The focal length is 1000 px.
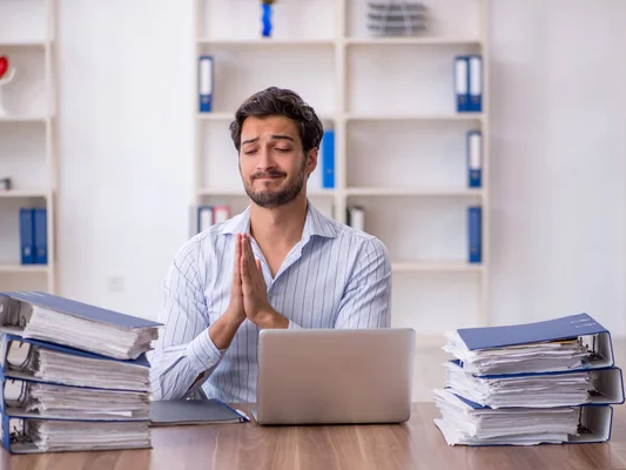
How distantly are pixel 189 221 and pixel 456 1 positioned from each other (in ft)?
6.28

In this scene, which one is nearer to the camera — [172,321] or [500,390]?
[500,390]

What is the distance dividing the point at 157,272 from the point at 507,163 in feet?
6.74

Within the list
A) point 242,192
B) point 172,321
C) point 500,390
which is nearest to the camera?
point 500,390

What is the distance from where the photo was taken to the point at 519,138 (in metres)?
5.57

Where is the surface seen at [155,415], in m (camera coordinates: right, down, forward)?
(-0.31, 0.35, 1.96)

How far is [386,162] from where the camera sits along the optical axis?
5584 mm

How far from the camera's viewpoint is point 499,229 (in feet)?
18.4

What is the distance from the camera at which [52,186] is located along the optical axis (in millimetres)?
5432

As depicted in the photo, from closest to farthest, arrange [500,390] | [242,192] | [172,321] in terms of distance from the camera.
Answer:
[500,390] < [172,321] < [242,192]

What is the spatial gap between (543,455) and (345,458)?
348 mm

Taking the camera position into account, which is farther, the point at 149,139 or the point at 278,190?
the point at 149,139

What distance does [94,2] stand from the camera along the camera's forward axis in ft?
18.1

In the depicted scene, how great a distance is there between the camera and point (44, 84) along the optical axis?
5557 millimetres

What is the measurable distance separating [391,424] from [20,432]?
69cm

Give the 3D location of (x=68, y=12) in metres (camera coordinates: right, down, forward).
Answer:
(-1.35, -1.23, 5.50)

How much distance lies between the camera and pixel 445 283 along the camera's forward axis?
18.5ft

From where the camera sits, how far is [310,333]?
1.83 meters

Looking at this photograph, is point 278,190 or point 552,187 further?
point 552,187

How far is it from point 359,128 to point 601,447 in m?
3.92

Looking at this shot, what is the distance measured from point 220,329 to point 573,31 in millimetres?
4008

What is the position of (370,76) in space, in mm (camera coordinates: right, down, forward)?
(321, -882, 5557)

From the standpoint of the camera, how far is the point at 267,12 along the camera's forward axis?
5345mm
